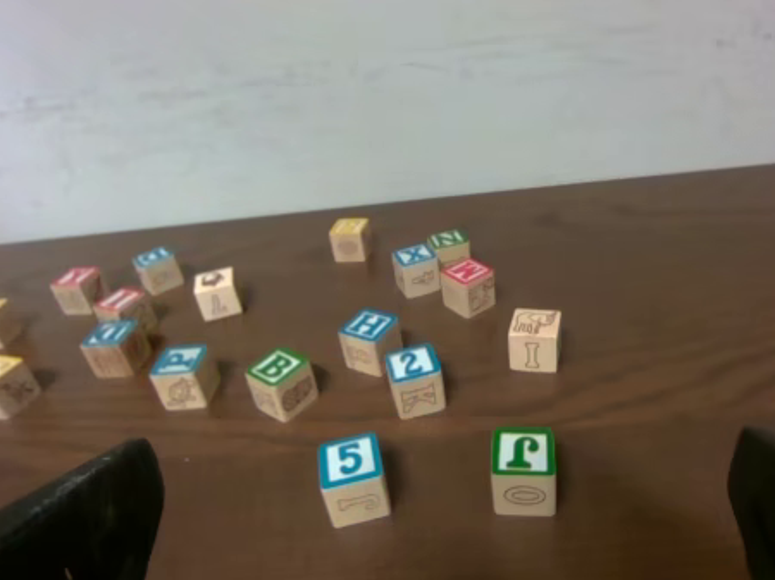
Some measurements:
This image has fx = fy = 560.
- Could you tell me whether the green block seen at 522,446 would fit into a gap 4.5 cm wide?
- Yes.
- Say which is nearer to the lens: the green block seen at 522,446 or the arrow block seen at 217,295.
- The green block, by the look of it.
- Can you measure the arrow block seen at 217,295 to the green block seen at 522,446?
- Roughly 28.3 cm.
